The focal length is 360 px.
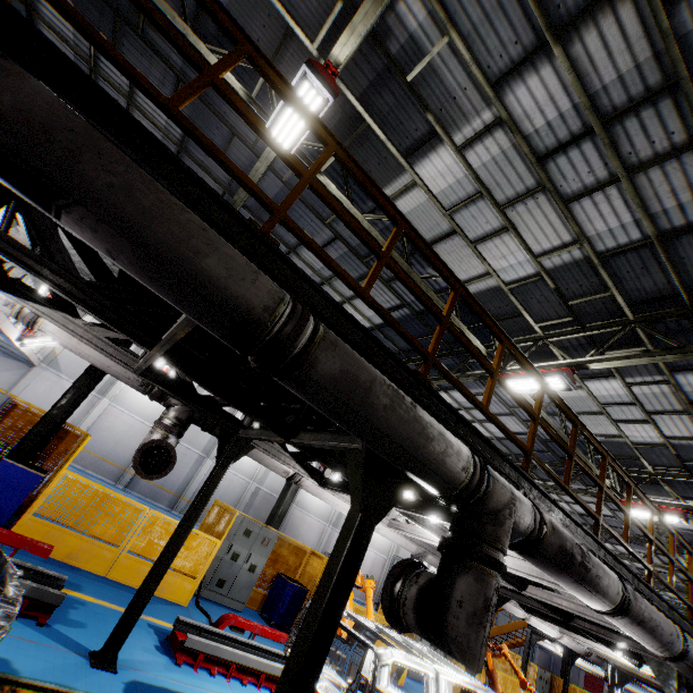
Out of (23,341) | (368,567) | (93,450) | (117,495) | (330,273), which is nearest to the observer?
(117,495)

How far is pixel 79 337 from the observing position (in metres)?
5.29

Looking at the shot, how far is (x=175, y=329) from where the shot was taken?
2.99 m

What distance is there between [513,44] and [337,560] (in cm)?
681

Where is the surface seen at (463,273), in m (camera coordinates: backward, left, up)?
(-8.93, -2.86, 1.77)

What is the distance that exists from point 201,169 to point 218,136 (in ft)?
4.50

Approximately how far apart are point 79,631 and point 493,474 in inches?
253

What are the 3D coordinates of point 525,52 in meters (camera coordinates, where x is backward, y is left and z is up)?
(-5.19, -2.53, 4.14)

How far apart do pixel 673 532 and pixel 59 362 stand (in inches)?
1124

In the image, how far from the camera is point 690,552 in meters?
7.23

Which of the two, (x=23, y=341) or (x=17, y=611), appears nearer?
(x=17, y=611)

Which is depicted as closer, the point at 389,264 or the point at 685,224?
the point at 389,264

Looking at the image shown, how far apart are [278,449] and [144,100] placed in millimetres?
8889

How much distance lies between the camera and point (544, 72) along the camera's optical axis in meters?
5.26

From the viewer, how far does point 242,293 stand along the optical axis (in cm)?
205

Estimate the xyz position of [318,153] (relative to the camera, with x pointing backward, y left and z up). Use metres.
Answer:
(-7.94, 0.62, 4.19)

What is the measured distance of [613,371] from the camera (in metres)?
9.32

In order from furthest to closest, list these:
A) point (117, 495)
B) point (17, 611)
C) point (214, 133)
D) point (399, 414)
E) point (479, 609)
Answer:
point (214, 133) → point (117, 495) → point (17, 611) → point (479, 609) → point (399, 414)

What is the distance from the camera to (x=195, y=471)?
25.7 metres

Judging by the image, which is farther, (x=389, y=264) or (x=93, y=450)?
(x=93, y=450)

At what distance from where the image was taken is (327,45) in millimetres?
6182

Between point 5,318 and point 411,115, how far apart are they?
14.1 m

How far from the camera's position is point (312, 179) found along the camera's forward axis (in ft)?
10.4
